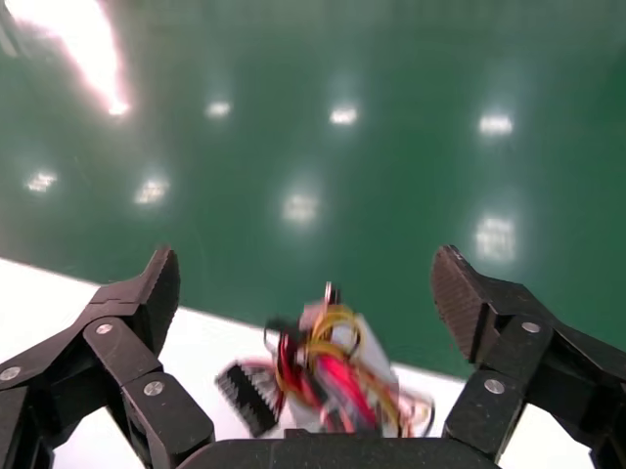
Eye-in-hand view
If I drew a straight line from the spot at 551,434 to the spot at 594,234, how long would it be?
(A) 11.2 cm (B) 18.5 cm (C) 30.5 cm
(C) 30.5 cm
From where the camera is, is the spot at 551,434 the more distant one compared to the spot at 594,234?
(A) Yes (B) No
(B) No
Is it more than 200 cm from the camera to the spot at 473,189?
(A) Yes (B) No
(B) No
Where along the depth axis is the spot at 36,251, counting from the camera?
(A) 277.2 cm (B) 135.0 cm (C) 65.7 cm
(C) 65.7 cm
